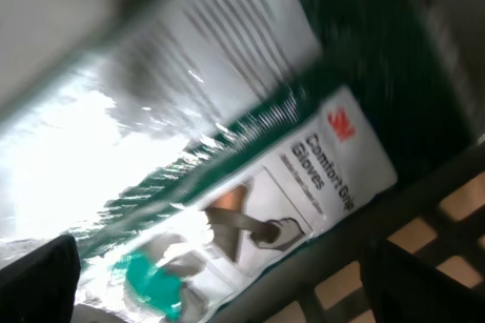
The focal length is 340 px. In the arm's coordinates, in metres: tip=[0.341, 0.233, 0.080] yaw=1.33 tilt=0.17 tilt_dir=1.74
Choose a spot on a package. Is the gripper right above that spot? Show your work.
Package: pixel (219, 128)
Where the gripper would land: (196, 165)
Gap right in the picture ~ 0.010 m
Gap up in the picture ~ 0.016 m
Picture right, in the arm's axes = (cos(yaw), sin(yaw)) = (cos(1.33), sin(1.33)) = (0.238, 0.971)
Picture up, in the arm's axes = (-sin(yaw), cos(yaw)) = (-0.971, 0.238)
Move = gap right * picture right + gap up * picture up = 0.010 * (0.238, 0.971) + 0.016 * (-0.971, 0.238) = (-0.013, 0.014) m
Target = tip + move = (0.341, 0.233) + (-0.013, 0.014) = (0.328, 0.247) m
Distance to move = sqrt((-0.013)**2 + 0.014**2) = 0.019 m
Lined up (within 0.02 m)? 0.019 < 0.02, so yes
